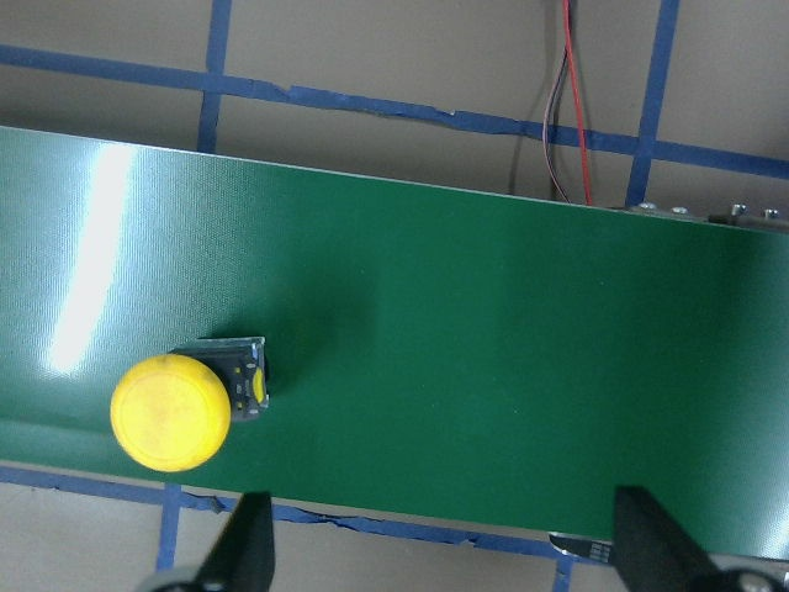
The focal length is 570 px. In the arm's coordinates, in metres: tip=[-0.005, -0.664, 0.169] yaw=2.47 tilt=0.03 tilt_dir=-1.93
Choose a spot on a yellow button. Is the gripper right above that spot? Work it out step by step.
Yellow button: pixel (169, 411)
Spot straight below the gripper: (426, 410)
Offset right in the image ≈ -0.093 m
Offset up in the image ≈ 0.017 m
Image right, in the arm's axes = (cos(yaw), sin(yaw)) = (cos(2.47), sin(2.47)) = (-0.783, 0.622)
Image up, in the arm's axes = (-sin(yaw), cos(yaw)) = (-0.622, -0.783)
Move = offset right × image right + offset up × image up = -0.093 × (-0.783, 0.622) + 0.017 × (-0.622, -0.783) = (0.062, -0.071) m
New position = tip + move = (-0.005, -0.664) + (0.062, -0.071) = (0.057, -0.735) m
Distance to move = √(0.062² + (-0.071)²) = 0.094 m
Lined up (within 0.02 m)? 0.094 ≥ 0.02, so no
